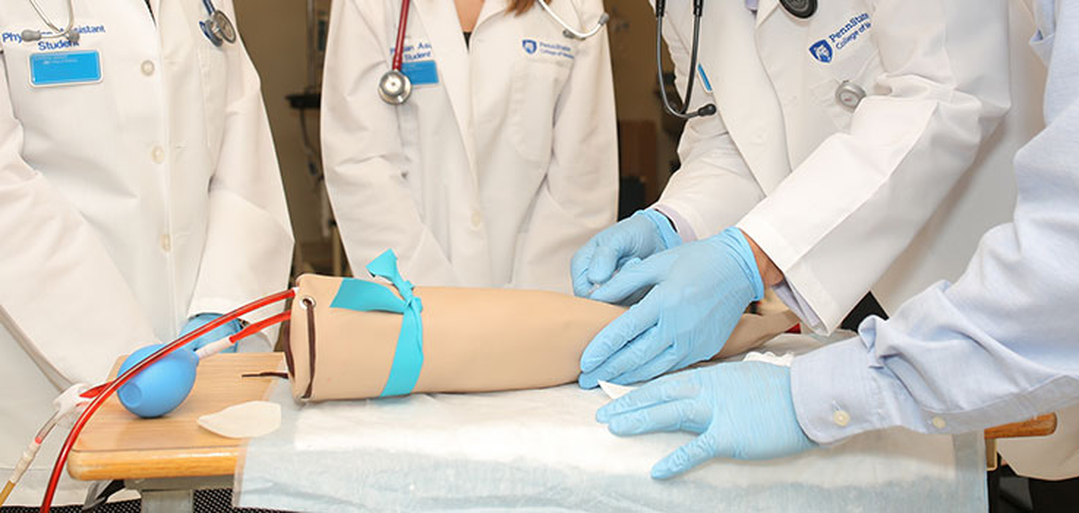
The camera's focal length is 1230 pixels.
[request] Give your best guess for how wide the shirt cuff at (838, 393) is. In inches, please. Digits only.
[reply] 3
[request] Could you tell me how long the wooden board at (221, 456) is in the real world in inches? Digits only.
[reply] 32
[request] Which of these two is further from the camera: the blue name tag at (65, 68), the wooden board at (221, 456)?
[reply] blue name tag
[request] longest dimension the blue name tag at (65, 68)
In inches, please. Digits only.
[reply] 3
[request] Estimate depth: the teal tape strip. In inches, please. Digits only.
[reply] 45
